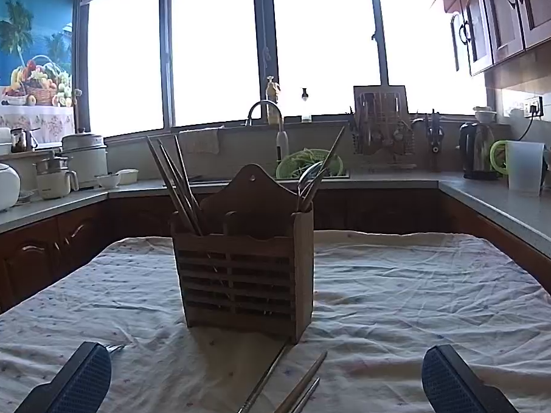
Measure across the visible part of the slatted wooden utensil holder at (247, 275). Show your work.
True size ≈ 18.9 cm
Edges: (242, 168), (242, 329)
Size in pixels = 329 - 168 = 161 px
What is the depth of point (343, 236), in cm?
70.3
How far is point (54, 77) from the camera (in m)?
2.028
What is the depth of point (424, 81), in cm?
188.2
